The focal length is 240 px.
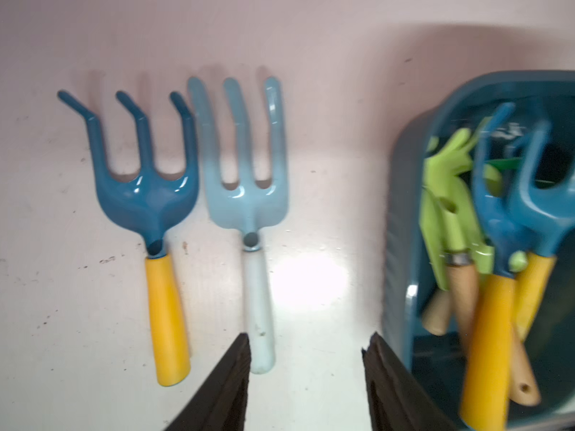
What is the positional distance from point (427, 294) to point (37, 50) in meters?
0.35

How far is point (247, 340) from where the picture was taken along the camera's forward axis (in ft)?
0.31

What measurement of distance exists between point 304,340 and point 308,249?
84 mm

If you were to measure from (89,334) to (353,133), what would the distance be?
0.879 ft

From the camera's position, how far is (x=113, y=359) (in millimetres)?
223

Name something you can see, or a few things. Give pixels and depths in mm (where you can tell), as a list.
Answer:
- dark blue rake (148,202): 187 mm
- teal storage box (397,225)

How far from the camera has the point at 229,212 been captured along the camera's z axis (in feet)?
0.63

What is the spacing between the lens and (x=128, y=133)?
0.18 meters

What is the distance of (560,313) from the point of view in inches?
7.60

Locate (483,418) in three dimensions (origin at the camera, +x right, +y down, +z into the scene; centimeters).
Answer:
(13.9, 13.5, 16.1)

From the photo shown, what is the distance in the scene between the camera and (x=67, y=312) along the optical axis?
0.21 meters

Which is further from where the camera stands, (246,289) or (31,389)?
(31,389)

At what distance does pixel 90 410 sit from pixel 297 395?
186 mm

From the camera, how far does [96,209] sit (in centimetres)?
19.5

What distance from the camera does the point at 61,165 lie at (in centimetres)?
18.7

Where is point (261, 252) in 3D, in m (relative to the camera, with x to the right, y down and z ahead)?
(-0.020, 0.027, 0.194)

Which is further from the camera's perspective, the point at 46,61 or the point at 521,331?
the point at 521,331

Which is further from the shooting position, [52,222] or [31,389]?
[31,389]
